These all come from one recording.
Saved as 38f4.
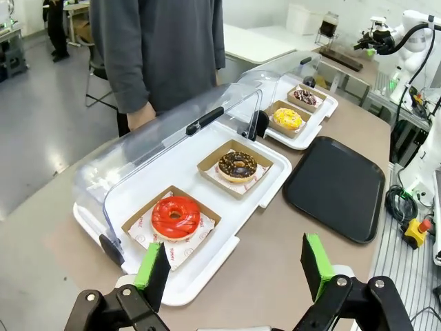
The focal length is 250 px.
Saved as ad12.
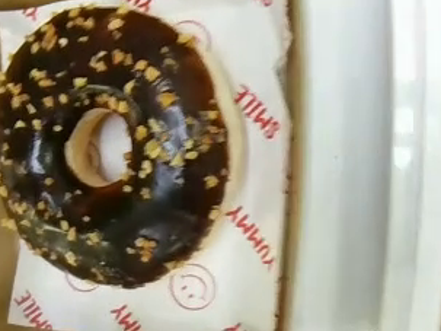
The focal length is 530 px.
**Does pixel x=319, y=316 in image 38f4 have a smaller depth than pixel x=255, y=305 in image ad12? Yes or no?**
yes

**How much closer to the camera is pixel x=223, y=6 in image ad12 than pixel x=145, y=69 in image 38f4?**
52.3 cm

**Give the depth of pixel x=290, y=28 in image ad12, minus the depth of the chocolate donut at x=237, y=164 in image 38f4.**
-42.9 cm

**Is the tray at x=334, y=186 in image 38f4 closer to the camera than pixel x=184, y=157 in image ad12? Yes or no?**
no

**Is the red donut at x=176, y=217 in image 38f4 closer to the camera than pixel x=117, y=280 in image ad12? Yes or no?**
no

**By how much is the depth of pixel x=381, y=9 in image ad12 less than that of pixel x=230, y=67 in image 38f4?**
119.3 cm

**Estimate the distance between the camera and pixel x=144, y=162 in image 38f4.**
about 32.5 cm

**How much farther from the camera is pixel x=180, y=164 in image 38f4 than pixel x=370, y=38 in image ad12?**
44.6 cm

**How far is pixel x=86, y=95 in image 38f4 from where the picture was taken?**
about 218.5 cm

